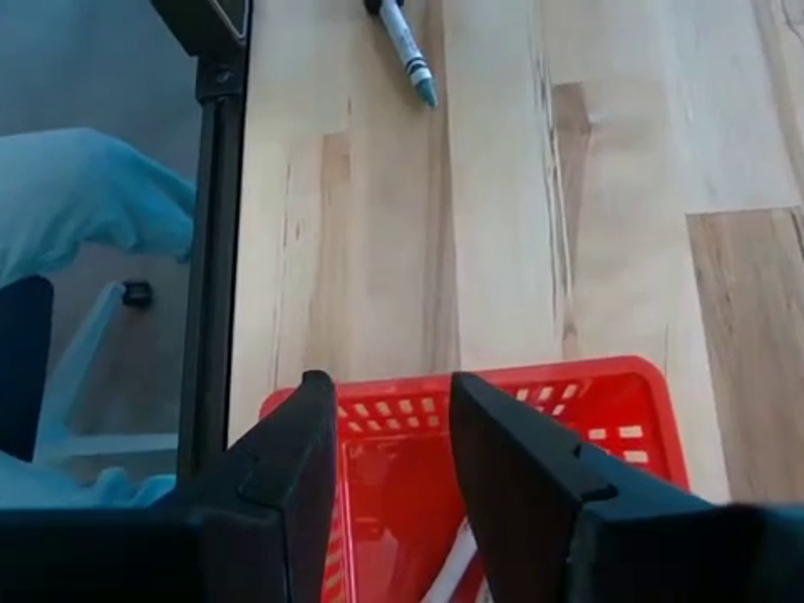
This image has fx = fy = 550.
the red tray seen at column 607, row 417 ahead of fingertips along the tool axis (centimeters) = 5
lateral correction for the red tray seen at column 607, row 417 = right
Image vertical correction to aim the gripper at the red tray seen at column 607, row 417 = down
